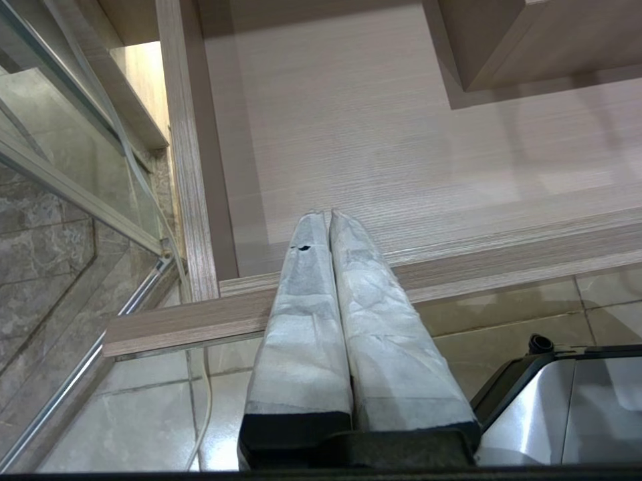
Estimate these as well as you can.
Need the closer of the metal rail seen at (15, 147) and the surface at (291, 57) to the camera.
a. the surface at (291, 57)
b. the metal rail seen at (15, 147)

b

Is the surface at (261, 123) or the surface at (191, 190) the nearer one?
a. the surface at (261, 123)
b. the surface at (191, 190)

b

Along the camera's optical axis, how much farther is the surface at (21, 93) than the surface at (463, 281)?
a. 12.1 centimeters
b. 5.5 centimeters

a

